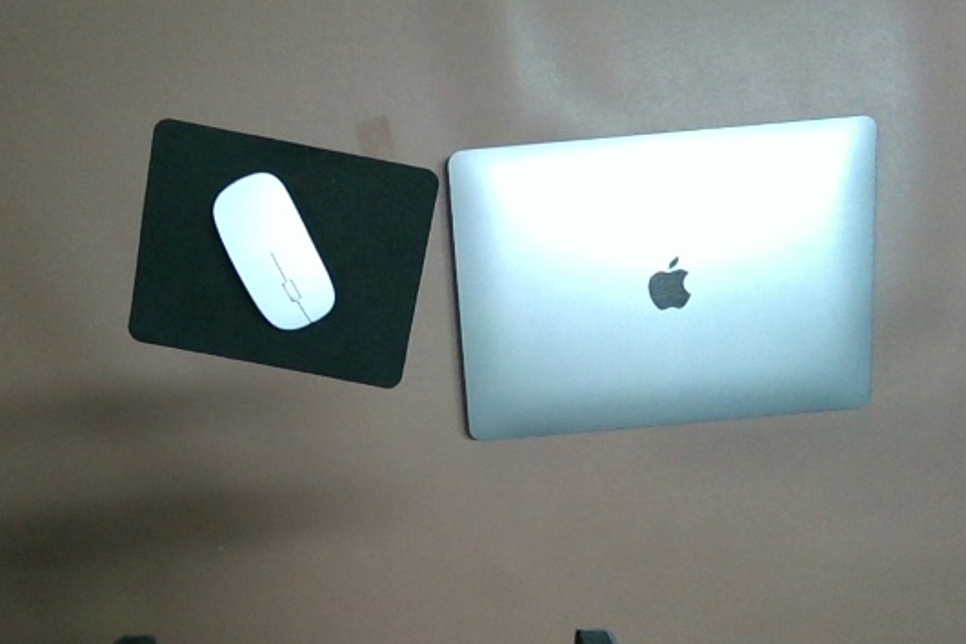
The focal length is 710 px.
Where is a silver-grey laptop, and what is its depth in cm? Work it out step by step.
Location: (674, 275)
Edges: (459, 296), (872, 261)
Span in pixels = √((872 − 459)² + (296 − 261)²) = 414 px
True span ≈ 30.0 cm
Depth = focal length × true span ÷ span in pixels = 710 × 30.0 ÷ 414 = 51.4 cm
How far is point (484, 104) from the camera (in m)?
0.493
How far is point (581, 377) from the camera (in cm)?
52.4
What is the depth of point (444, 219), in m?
0.509
